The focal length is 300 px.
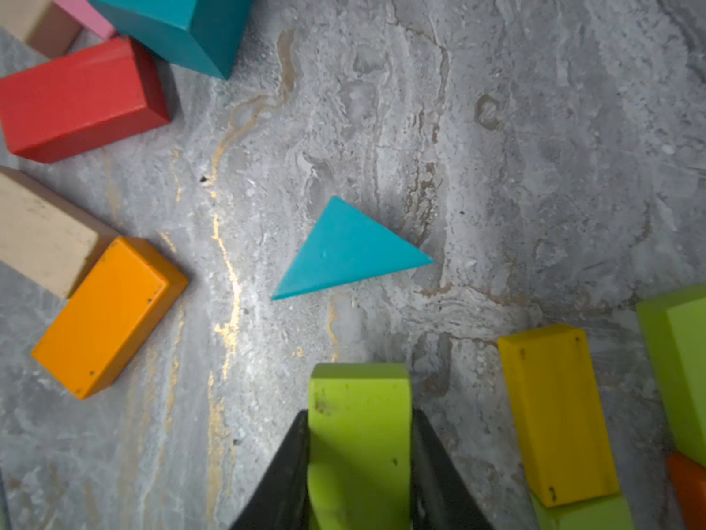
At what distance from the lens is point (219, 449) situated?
0.431ft

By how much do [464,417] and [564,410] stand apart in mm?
38

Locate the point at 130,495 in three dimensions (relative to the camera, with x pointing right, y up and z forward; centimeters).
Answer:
(-9.5, -9.2, 13.2)

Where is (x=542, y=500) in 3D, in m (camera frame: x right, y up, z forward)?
(0.073, -0.084, 0.113)

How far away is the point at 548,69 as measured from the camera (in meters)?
0.126

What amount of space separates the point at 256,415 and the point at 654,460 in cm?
17.3

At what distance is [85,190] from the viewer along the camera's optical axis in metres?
0.133

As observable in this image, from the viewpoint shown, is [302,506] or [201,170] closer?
[302,506]

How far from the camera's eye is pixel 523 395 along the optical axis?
11.2 cm

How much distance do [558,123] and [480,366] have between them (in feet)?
0.345

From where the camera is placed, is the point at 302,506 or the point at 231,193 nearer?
the point at 302,506

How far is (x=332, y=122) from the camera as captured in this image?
0.423ft

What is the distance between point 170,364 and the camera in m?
0.132

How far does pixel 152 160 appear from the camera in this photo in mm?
131

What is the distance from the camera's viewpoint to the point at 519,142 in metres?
0.126

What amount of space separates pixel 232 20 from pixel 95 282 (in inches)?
4.43
